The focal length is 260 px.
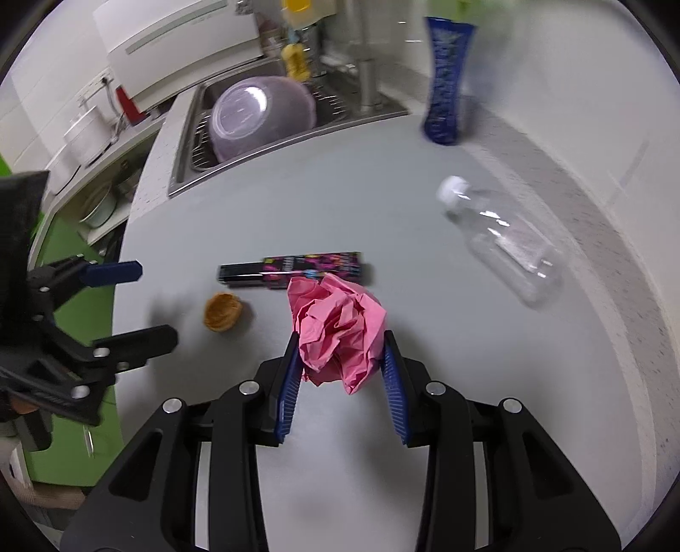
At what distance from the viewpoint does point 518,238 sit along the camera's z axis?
219 mm

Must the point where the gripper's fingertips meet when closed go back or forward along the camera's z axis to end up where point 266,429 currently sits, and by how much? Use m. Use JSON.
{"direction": "back", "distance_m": 0.066}

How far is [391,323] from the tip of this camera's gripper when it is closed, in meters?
0.078

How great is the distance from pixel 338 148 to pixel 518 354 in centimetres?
31.0

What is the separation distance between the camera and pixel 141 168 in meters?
0.970

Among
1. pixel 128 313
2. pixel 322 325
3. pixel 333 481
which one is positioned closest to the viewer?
pixel 322 325

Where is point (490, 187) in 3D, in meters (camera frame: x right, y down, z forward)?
(0.178, -0.105, 0.259)

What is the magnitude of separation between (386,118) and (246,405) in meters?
0.412

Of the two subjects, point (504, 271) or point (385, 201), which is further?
point (385, 201)

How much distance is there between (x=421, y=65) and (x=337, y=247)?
14.77 inches

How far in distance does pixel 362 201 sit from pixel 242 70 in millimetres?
874

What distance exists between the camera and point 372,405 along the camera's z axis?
0.169 metres

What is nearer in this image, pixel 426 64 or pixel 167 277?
pixel 167 277

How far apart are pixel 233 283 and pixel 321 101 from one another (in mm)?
401

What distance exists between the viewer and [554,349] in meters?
0.164

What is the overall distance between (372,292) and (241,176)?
0.235 meters

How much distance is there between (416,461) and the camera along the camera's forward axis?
0.144 meters

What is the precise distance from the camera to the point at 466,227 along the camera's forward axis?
23.4 centimetres

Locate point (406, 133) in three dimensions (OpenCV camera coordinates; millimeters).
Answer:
(93, -201, 322)

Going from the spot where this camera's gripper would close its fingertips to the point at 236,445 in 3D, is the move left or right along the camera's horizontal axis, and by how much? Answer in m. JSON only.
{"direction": "left", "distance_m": 0.027}

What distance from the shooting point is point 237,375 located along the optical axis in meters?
0.188

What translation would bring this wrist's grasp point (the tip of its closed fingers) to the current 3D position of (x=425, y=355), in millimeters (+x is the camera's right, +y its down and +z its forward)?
(63, 23, 53)

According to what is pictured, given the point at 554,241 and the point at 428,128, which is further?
the point at 428,128

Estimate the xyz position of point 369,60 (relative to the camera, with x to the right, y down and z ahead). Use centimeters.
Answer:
(4.5, -32.9, 29.6)

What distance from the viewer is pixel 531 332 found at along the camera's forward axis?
0.577 feet

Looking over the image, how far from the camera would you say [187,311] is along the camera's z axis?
221 millimetres

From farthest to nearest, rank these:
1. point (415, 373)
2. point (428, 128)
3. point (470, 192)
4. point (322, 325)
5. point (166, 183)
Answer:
point (166, 183)
point (428, 128)
point (470, 192)
point (322, 325)
point (415, 373)
